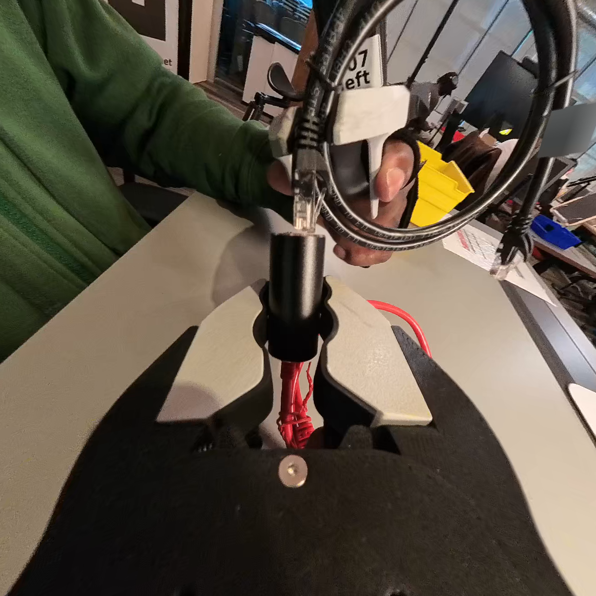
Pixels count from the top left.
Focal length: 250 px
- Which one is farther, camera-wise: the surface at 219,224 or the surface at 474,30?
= surface at 474,30
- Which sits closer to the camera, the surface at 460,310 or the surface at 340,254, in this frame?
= surface at 340,254
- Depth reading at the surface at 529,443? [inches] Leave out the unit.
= 10.4
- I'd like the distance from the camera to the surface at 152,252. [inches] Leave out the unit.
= 9.3
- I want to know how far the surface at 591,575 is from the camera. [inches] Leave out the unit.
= 7.9
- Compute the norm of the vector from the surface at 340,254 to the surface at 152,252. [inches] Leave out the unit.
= 6.9
